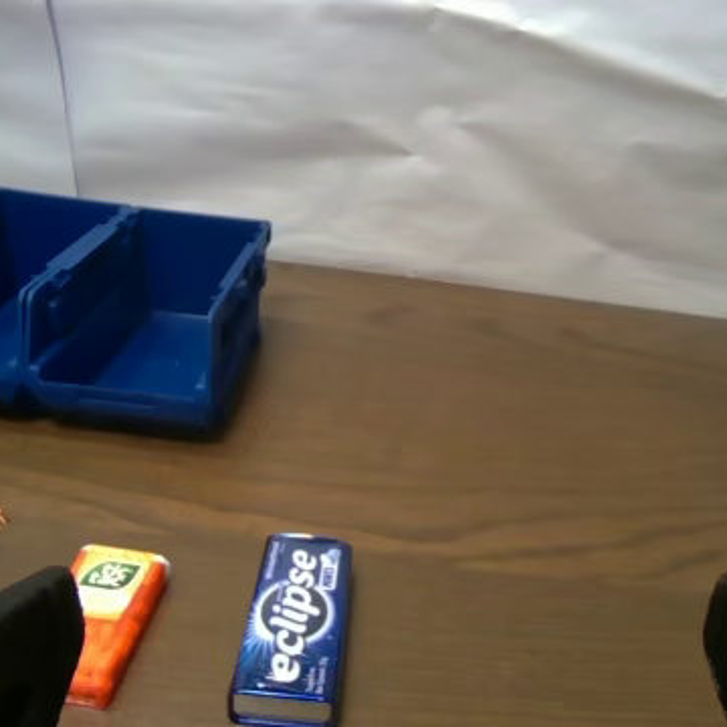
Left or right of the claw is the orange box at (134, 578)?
left
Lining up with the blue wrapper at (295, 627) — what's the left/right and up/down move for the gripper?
left 4.1 centimetres; down 13.3 centimetres
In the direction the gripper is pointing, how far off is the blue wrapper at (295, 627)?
10.2 centimetres
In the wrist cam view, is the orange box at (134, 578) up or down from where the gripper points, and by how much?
down 12.9 centimetres
